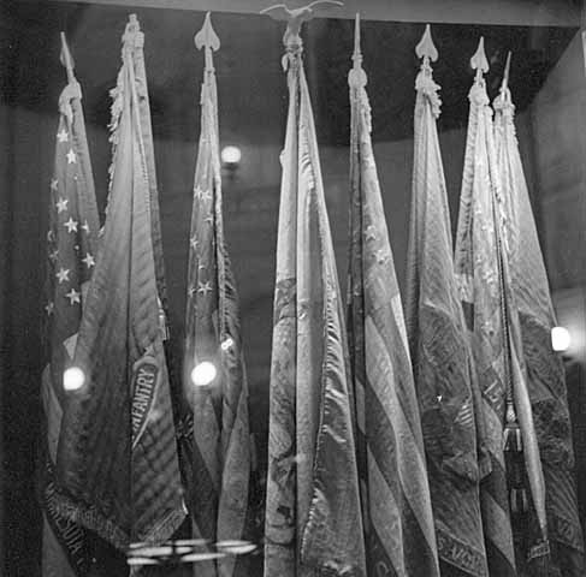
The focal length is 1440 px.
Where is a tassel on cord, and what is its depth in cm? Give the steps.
Pixel: (511, 430)
Edge pixels: (509, 399), (515, 452)
Size in pixels = sqrt((515 - 509)^2 + (452 - 399)^2) = 53 px
True size: about 18.2 cm
Depth = focal length * true size / size in pixels = 1440 * 18.2 / 53 = 494.5 cm
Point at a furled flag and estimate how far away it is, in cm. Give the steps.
Pixel: (122, 361)
Edge pixels: (122, 548), (132, 15)
Size in pixels = sqrt((132 - 122)^2 + (548 - 15)^2) = 533 px
True size: about 172.5 cm
Depth = focal length * true size / size in pixels = 1440 * 172.5 / 533 = 466.0 cm
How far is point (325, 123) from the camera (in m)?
4.961
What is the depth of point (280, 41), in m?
4.977
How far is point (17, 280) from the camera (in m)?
4.709
